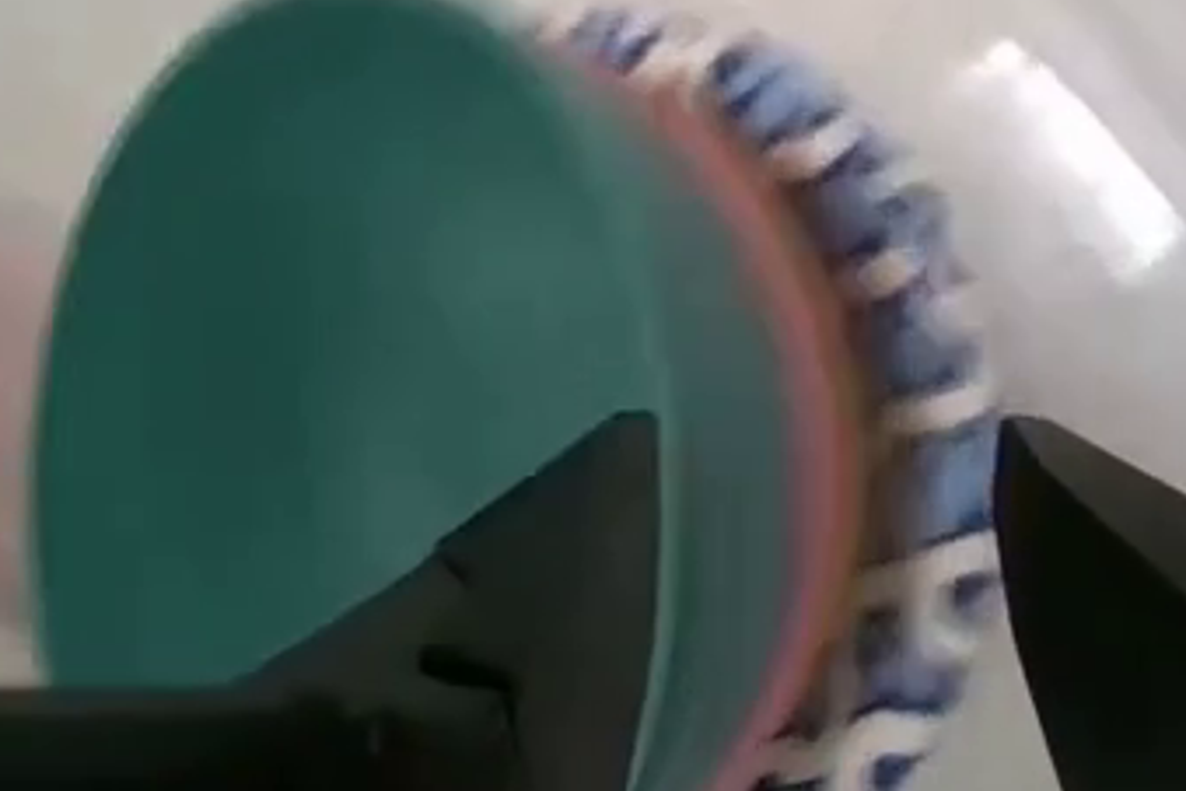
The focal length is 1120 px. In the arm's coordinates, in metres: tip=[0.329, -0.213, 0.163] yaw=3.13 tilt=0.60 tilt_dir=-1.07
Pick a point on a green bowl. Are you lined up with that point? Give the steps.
Green bowl: at (418, 243)
Going straight down, the gripper lands at: (947, 455)
Offset right in the image ≈ -0.093 m
Offset up in the image ≈ 0.039 m
Image right, in the arm's axes = (cos(yaw), sin(yaw)) = (cos(3.13), sin(3.13)) = (-1.000, 0.012)
Image up, in the arm's axes = (-sin(yaw), cos(yaw)) = (-0.012, -1.000)
Move = offset right × image right + offset up × image up = -0.093 × (-1.000, 0.012) + 0.039 × (-0.012, -1.000) = (0.093, -0.040) m
Target = tip + move = (0.329, -0.213) + (0.093, -0.040) = (0.422, -0.253) m
Length of the move = √(0.093² + (-0.040)²) = 0.101 m
Lined up (within 0.02 m)? 0.101 ≥ 0.02, so no
